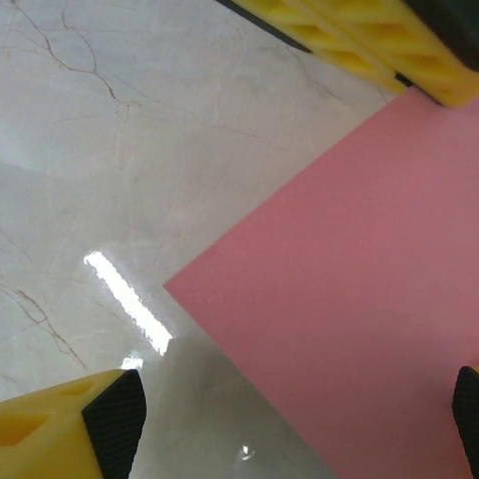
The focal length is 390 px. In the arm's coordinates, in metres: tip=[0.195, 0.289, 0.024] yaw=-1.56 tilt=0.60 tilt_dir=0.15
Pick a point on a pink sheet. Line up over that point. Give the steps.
Pink sheet: at (447, 241)
Spot straight below the gripper: (302, 380)
Gap right in the picture ~ 0.038 m
Gap up in the picture ~ 0.036 m
Picture right, in the arm's axes = (cos(yaw), sin(yaw)) = (cos(-1.56), sin(-1.56)) = (0.011, -1.000)
Picture up, in the arm's axes = (-sin(yaw), cos(yaw)) = (1.000, 0.011)
Move = gap right * picture right + gap up * picture up = 0.038 * (0.011, -1.000) + 0.036 * (1.000, 0.011) = (0.036, -0.038) m
New position = tip + move = (0.195, 0.289) + (0.036, -0.038) = (0.231, 0.251) m
Distance to move = sqrt(0.036**2 + (-0.038)**2) = 0.052 m
Lined up before the move (within 0.02 m)? 0.052 >= 0.02, so no
